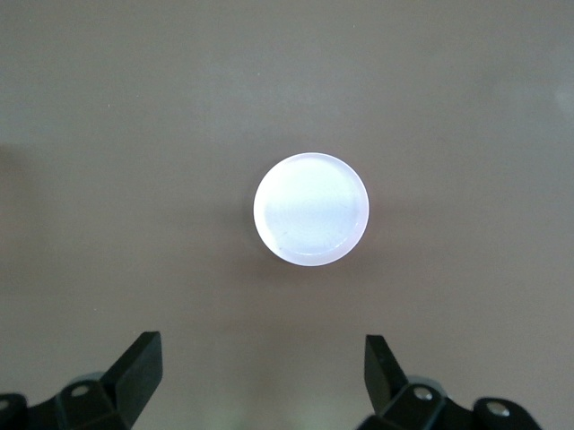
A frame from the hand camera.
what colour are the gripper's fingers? they're black.
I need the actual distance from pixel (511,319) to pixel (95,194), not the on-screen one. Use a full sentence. Taking depth into account, pixel (511,319) and pixel (95,194) are 0.745 meters apart.
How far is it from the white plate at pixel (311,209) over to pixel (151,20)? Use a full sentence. The 3D distance between the white plate at pixel (311,209) and pixel (151,20) comes to 0.382 meters.
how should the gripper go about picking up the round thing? line it up between the two fingers and close them gently on opposite sides of its rim.
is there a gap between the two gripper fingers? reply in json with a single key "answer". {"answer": "yes"}
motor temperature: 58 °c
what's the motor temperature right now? the motor temperature is 58 °c.
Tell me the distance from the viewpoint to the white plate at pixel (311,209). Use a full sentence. The estimated depth of the white plate at pixel (311,209) from the camera is 0.568 meters.
